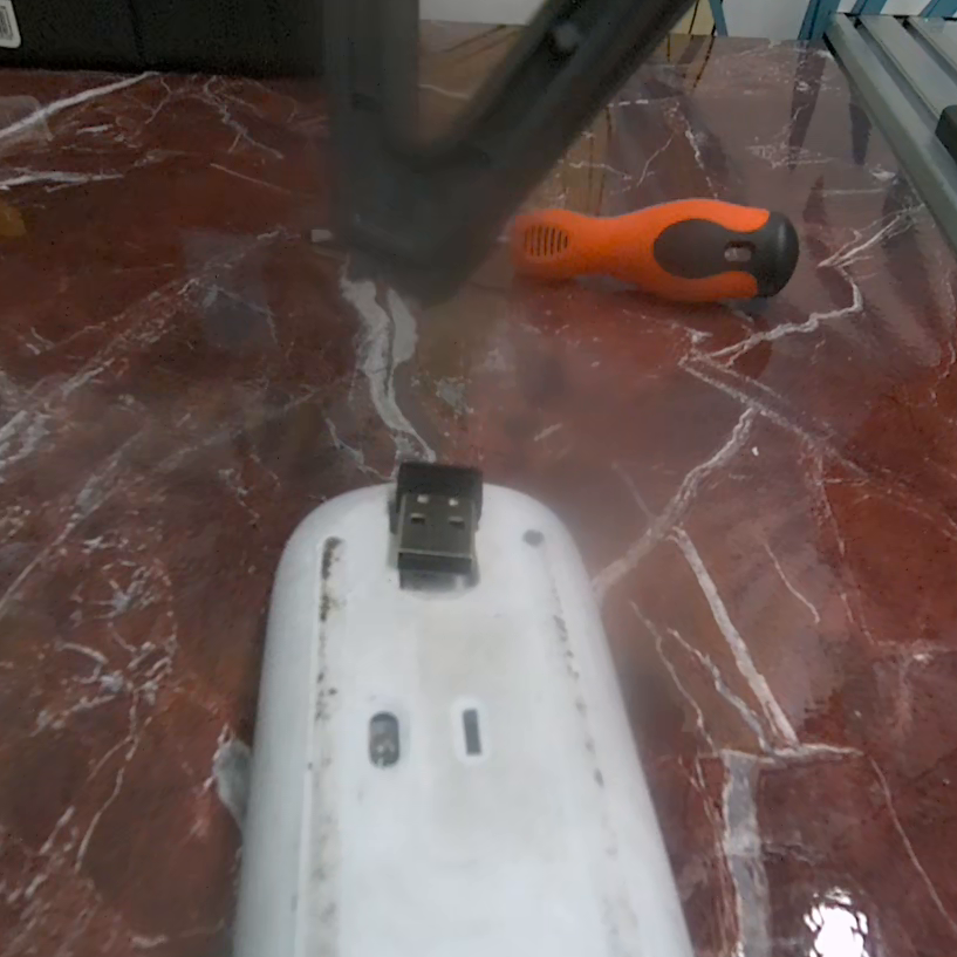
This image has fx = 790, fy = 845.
Question: The orange-handled screwdriver located at x=698, y=252, length end to end?
Answer: 8.4 cm end to end.

Question: From this vantage point, how far off is the orange-handled screwdriver located at x=698, y=252?
Answer: Looks like 22.7 cm.

